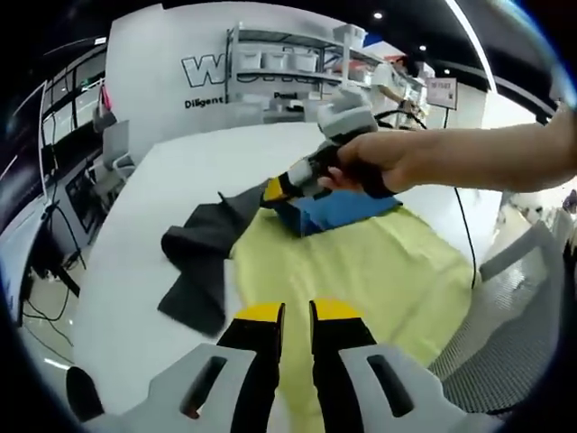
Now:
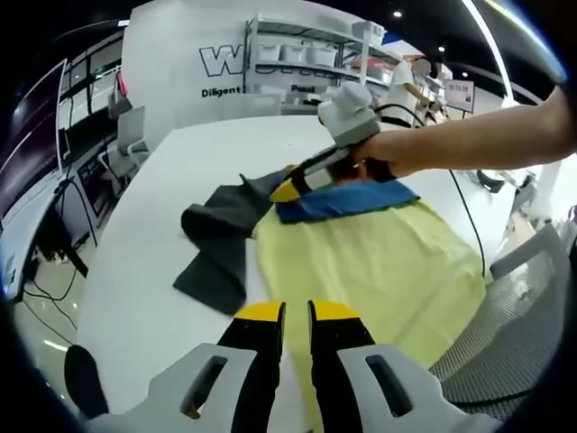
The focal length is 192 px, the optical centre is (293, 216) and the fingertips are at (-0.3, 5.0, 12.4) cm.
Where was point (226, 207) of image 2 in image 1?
[205, 227]
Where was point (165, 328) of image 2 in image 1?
[153, 349]
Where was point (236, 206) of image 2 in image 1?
[215, 225]
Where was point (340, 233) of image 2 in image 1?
[319, 247]
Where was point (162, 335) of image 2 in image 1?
[151, 355]
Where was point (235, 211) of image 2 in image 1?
[214, 231]
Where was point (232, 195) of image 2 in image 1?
[210, 214]
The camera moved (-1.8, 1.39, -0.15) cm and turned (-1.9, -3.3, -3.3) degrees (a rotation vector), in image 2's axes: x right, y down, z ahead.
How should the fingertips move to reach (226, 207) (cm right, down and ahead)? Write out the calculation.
Same point in image 1: (205, 227)
Lens distortion: small
Without the rotation = (205, 227) rotated by (1.9, 3.3, 3.3) degrees = (218, 216)
Shift in y = 216 - 207 = 9 px, too small to triangulate
Estimated depth ≈ 28.4 cm
Right of the camera ≈ -10.3 cm
Down from the camera ≈ -1.4 cm
Offset = (right, down, depth) - fingertips = (-10.3, -1.4, 28.4) - (-0.3, 5.0, 12.4) = (-10.0, -6.4, 16.0) cm
Is that point where the fingertips would close? no
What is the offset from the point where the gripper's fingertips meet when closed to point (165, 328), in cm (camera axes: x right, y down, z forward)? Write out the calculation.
Same point in image 1: (153, 349)
Lens distortion: too large to triangulate
Estimated depth ≈ 13.9 cm
Right of the camera ≈ -13.2 cm
Down from the camera ≈ 11.6 cm
Offset = (right, down, depth) - fingertips = (-13.2, 11.6, 13.9) - (-0.3, 5.0, 12.4) = (-12.9, 6.6, 1.5) cm
Is that point where the fingertips would close? no
